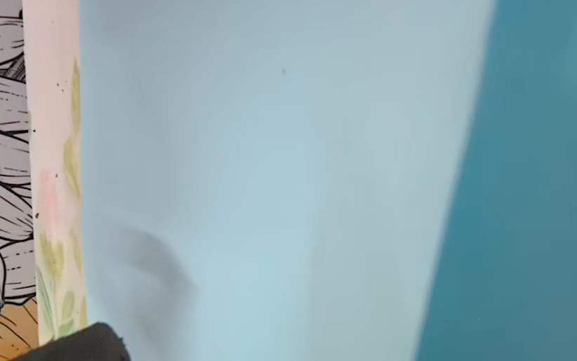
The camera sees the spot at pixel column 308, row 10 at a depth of 9 cm.
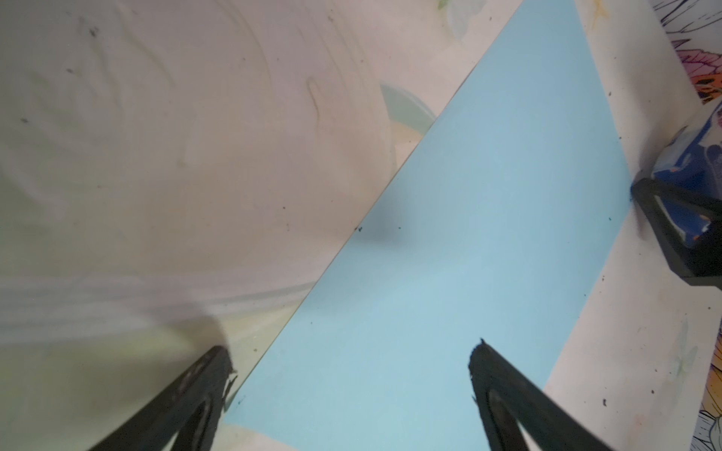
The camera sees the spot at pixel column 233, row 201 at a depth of 9 cm.
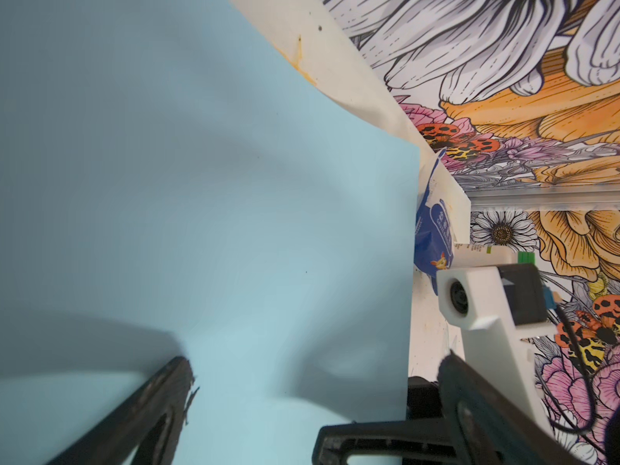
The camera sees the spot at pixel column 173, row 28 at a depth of 9 cm.
